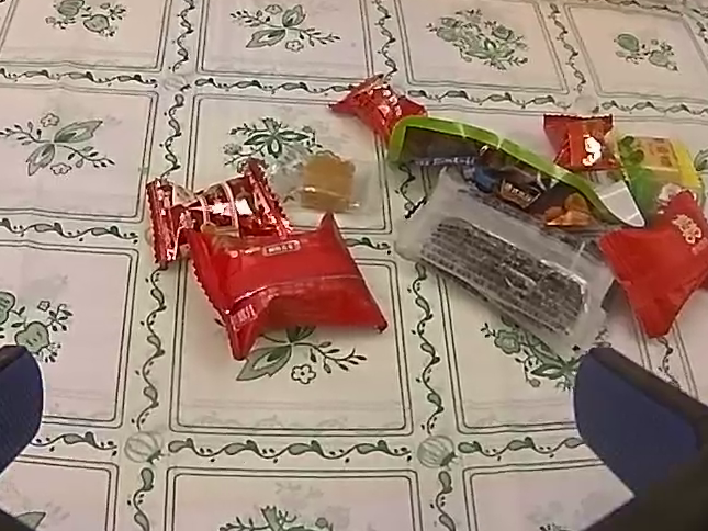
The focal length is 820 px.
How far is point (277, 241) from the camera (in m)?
0.285
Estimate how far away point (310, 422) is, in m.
0.271
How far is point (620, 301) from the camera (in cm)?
31.6
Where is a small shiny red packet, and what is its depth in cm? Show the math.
Pixel: (273, 281)
Opposite edges: (208, 297), (354, 264)
Apparent size = √((354 − 208)² + (297 − 264)²) = 150 px
Real size ≈ 5.3 cm
Depth = focal length × real size / apparent size = 820 × 5.3 / 150 = 29.0 cm
